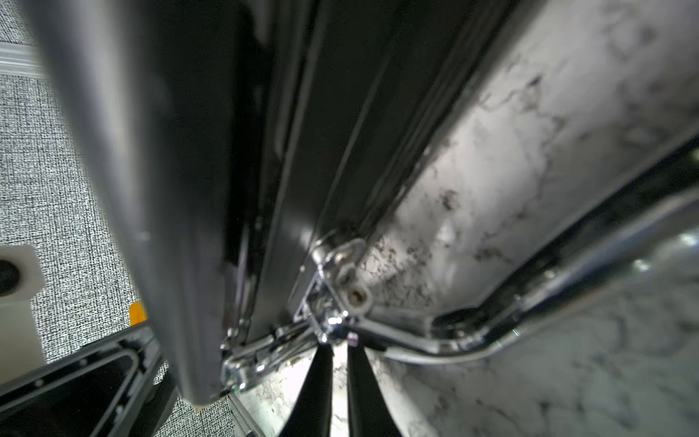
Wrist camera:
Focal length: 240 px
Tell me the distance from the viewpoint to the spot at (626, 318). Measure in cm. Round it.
Roughly 4 centimeters.

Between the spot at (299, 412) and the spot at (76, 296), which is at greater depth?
The spot at (76, 296).

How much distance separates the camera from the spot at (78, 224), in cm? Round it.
Roughly 52 centimeters.

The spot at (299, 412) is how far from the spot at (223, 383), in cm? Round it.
Roughly 5 centimeters.

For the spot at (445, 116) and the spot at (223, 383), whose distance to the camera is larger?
The spot at (223, 383).

